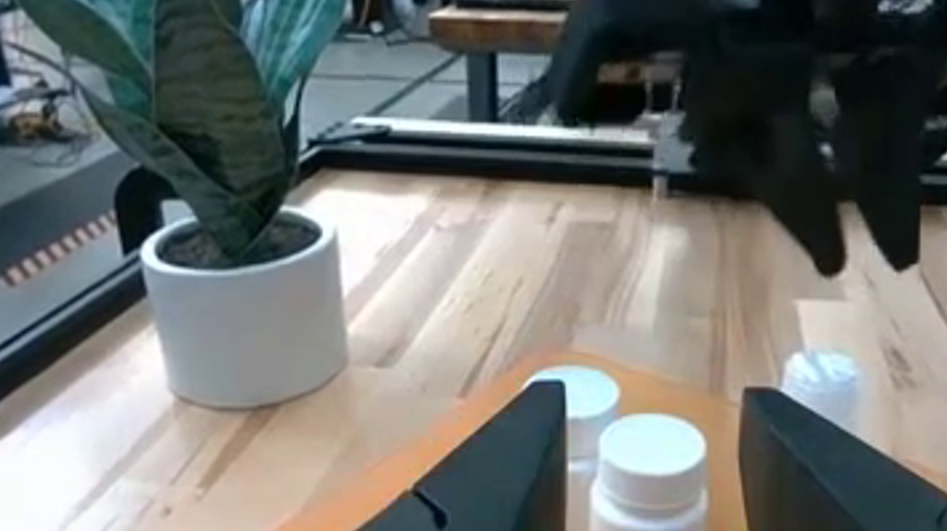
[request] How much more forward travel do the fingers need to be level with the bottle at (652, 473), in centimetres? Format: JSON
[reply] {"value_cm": 14.3}
